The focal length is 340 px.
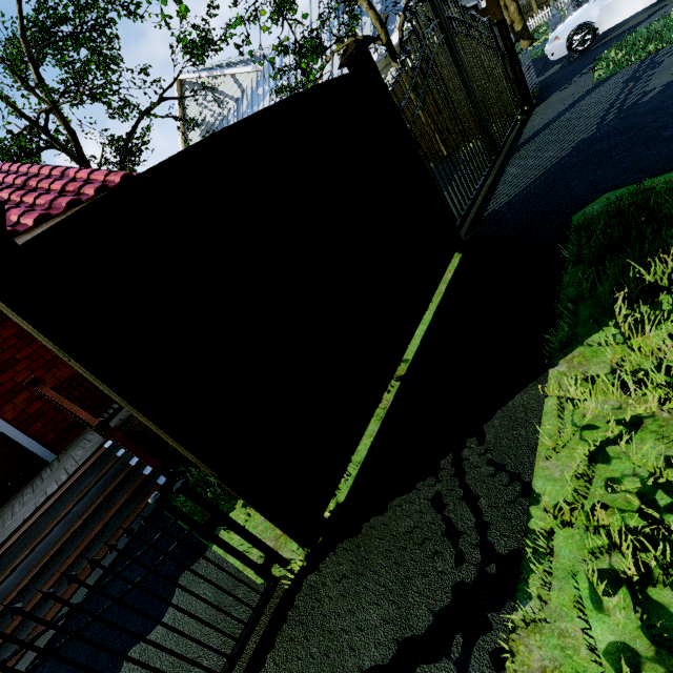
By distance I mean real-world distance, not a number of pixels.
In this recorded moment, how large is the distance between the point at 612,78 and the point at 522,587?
29.6ft

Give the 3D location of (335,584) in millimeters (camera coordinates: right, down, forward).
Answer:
(-3, 1537, 2088)

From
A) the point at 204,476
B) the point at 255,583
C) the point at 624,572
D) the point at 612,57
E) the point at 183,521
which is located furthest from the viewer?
the point at 612,57

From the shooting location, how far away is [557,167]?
15.8ft

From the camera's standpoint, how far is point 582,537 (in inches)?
62.1

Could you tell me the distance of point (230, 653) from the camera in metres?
2.02

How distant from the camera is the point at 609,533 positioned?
1.51 metres

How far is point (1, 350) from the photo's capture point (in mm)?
5406

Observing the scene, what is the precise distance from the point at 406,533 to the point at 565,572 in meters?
0.83

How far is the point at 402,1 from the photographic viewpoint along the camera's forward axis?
962 cm

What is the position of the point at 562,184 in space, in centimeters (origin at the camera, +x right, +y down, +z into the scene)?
(291, -196, 435)

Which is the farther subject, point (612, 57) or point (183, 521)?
point (612, 57)

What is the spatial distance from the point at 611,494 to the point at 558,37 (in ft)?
44.5

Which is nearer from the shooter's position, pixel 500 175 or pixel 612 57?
pixel 500 175

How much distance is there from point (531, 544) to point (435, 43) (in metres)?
6.70

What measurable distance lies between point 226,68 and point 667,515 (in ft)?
70.3

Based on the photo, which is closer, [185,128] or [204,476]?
[204,476]

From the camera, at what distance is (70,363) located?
163 centimetres

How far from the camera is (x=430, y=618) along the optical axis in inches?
65.7

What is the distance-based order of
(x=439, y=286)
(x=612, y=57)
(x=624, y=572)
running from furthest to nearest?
(x=612, y=57), (x=439, y=286), (x=624, y=572)

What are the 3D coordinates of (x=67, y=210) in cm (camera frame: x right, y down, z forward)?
(-460, -215, 576)

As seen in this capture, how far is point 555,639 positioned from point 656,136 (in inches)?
206

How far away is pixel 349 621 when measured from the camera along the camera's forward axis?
188cm
